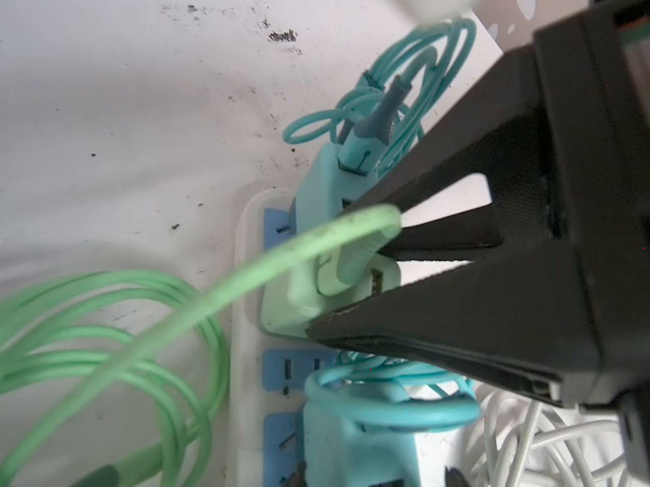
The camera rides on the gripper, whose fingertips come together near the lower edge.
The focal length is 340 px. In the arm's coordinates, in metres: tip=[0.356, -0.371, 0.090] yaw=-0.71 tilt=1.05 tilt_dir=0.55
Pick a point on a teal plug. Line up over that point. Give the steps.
Teal plug: at (363, 466)
Spot straight below the gripper: (358, 484)
Offset right in the picture ~ 0.002 m
Offset up in the picture ~ 0.004 m
Picture right, in the arm's axes = (cos(yaw), sin(yaw)) = (cos(-0.71), sin(-0.71)) = (0.758, -0.652)
Picture up, in the arm's axes = (-sin(yaw), cos(yaw)) = (0.652, 0.758)
Move = offset right * picture right + offset up * picture up = 0.002 * (0.758, -0.652) + 0.004 * (0.652, 0.758) = (0.004, 0.002) m
Goal = tip + move = (0.356, -0.371) + (0.004, 0.002) = (0.360, -0.369) m
Length of the move = sqrt(0.004**2 + 0.002**2) = 0.004 m
Already lined up (within 0.02 m)? 0.004 < 0.02, so yes
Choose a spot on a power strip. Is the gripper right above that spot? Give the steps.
Power strip: at (248, 360)
Spot straight below the gripper: (358, 484)
Offset right in the picture ~ -0.031 m
Offset up in the picture ~ 0.043 m
Picture right, in the arm's axes = (cos(yaw), sin(yaw)) = (cos(-0.71), sin(-0.71)) = (0.758, -0.652)
Picture up, in the arm's axes = (-sin(yaw), cos(yaw)) = (0.652, 0.758)
Move = offset right * picture right + offset up * picture up = -0.031 * (0.758, -0.652) + 0.043 * (0.652, 0.758) = (0.005, 0.053) m
Goal = tip + move = (0.356, -0.371) + (0.005, 0.053) = (0.361, -0.318) m
Length of the move = sqrt(0.005**2 + 0.053**2) = 0.053 m
Lined up (within 0.02 m)? 0.053 >= 0.02, so no
